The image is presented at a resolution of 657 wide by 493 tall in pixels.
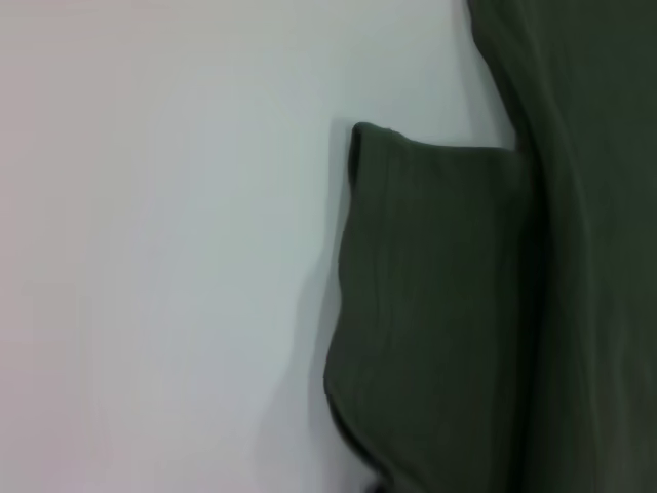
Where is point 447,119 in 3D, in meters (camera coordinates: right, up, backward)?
(0.054, 0.056, -0.270)

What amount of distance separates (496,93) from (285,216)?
0.428 feet

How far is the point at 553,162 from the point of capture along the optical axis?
0.278 metres

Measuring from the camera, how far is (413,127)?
0.857ft

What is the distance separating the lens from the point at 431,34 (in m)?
0.279

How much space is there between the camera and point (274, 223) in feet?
0.728

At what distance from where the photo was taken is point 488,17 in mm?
301

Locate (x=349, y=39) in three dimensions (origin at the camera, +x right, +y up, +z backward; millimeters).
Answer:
(12, 86, -258)

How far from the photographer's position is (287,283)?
0.219 metres

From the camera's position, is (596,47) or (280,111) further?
(596,47)

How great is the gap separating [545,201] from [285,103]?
0.122 metres

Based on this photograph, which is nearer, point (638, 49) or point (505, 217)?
point (505, 217)

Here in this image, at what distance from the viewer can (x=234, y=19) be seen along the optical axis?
0.784 ft

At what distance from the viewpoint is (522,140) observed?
286 mm

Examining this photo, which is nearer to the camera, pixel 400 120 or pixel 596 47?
pixel 400 120

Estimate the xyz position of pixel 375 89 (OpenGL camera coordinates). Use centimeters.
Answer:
(2.2, 6.5, -25.6)

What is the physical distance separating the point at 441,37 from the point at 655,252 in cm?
14.1

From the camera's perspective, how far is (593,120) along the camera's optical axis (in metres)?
0.313

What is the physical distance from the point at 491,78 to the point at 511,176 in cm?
5.1

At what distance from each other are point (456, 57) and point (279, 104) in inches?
3.70
